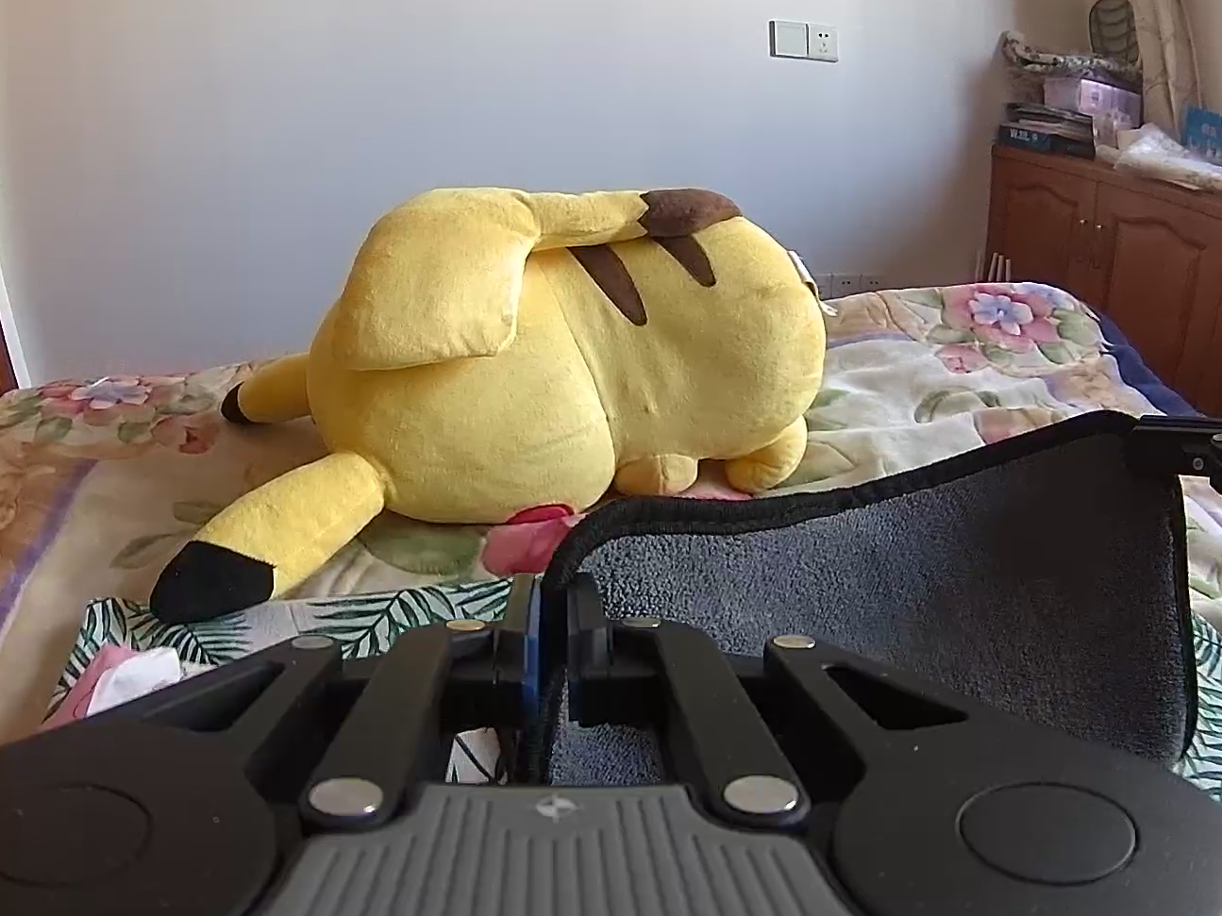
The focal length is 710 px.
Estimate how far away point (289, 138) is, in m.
1.278
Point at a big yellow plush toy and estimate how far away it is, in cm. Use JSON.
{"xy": [512, 351], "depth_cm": 44.8}
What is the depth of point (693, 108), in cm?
136.7
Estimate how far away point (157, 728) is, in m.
0.065
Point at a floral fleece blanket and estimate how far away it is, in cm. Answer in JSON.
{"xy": [30, 559], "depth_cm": 39.2}
